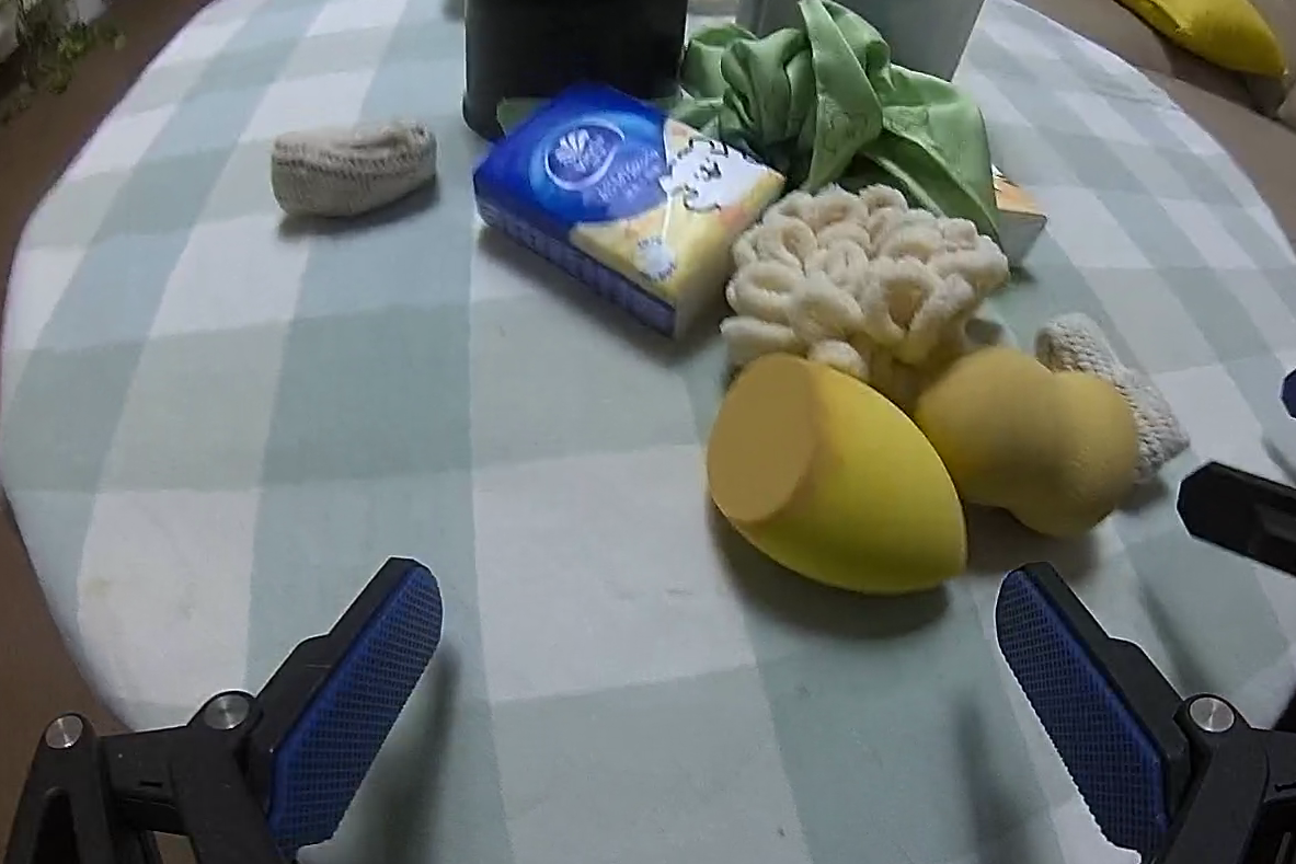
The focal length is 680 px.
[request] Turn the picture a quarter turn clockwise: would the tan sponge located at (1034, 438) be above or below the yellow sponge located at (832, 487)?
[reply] below
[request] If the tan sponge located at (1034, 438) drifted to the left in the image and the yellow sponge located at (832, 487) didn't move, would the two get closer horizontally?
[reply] yes
